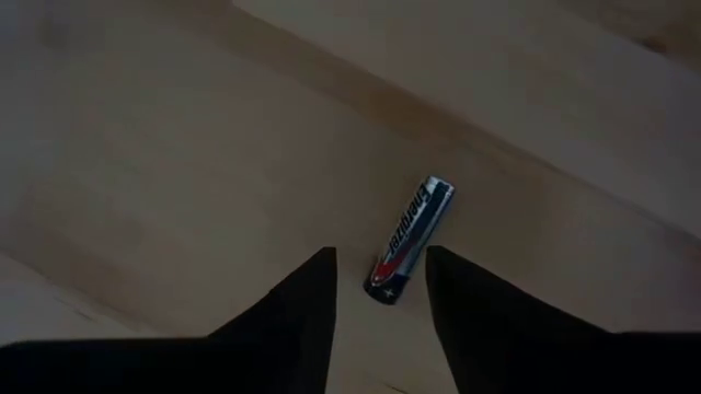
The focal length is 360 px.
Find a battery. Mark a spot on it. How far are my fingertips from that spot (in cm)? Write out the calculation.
Where the fingertips would meet: at (385, 262), depth ≈ 11.0 cm
Battery: at (390, 274), depth ≈ 13.5 cm
Ahead = object depth - fingertip depth = 13.5 - 11.0 = 2.5 cm
Right of the fingertips ≈ 0.4 cm
Down from the fingertips ≈ 0.9 cm
Total distance = √(ahead² + right² + down²) = √(2.5² + 0.4² + 0.9²) = 2.7 cm
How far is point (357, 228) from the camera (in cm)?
13.5
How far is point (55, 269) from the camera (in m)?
0.157
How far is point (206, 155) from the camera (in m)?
0.138
